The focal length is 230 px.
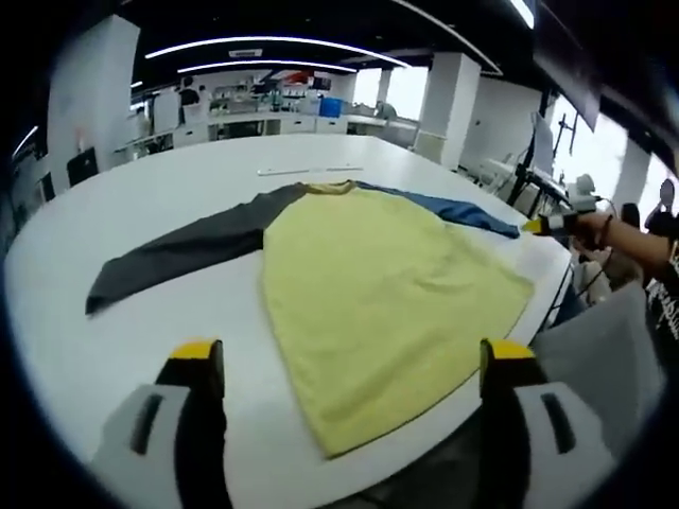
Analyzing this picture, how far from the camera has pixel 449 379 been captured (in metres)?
0.163

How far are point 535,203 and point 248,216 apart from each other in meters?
2.009

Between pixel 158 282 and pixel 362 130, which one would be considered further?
pixel 362 130

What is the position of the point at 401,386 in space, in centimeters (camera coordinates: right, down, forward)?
(4.2, 11.0, 15.6)

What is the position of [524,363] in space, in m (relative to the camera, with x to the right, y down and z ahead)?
(0.075, 0.048, 0.065)

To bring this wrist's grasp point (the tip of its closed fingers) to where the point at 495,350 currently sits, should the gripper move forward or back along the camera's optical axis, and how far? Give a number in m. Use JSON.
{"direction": "back", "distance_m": 0.044}

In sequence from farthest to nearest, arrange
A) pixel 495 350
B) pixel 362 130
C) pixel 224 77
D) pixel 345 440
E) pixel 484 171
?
1. pixel 224 77
2. pixel 362 130
3. pixel 484 171
4. pixel 345 440
5. pixel 495 350

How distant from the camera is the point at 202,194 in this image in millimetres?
388

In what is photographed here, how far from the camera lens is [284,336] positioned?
0.598ft

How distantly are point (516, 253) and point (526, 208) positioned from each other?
202.7 centimetres

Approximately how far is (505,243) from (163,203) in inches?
28.80

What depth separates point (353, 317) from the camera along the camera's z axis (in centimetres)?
21.0

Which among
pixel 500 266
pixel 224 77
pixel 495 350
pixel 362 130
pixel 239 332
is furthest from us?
pixel 224 77

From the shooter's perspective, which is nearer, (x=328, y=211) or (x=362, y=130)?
(x=328, y=211)

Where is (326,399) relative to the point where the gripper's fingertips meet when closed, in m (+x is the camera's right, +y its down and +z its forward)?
(-0.015, 0.060, 0.017)

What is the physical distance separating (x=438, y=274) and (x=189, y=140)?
7.985 ft

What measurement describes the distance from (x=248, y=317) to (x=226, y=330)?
0.026 metres

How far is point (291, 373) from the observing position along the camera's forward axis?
155 mm

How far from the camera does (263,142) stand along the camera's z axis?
825mm

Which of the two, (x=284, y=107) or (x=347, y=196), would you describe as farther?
(x=284, y=107)

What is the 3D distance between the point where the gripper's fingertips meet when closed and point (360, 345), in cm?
7.0

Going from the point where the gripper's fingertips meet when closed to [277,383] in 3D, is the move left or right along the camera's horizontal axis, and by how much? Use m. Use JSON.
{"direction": "left", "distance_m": 0.054}

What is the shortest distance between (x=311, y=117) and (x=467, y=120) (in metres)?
3.174

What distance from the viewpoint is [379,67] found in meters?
4.699

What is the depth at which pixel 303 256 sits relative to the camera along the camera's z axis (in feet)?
0.892

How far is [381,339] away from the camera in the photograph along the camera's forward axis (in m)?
0.192

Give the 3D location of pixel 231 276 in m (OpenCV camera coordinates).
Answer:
(-0.134, 0.028, 0.230)
